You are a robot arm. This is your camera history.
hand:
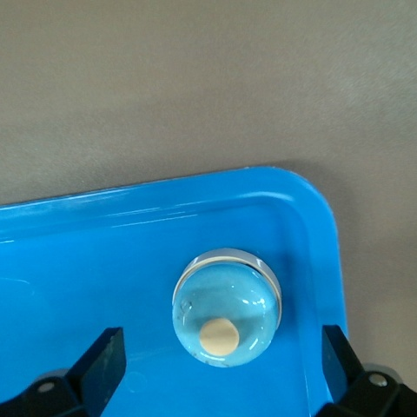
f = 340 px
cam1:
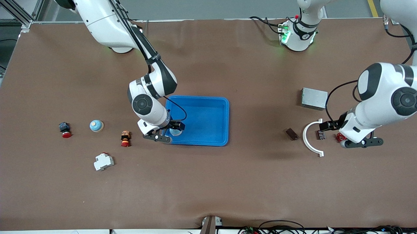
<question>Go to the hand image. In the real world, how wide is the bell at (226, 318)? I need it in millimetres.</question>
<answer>58 mm</answer>
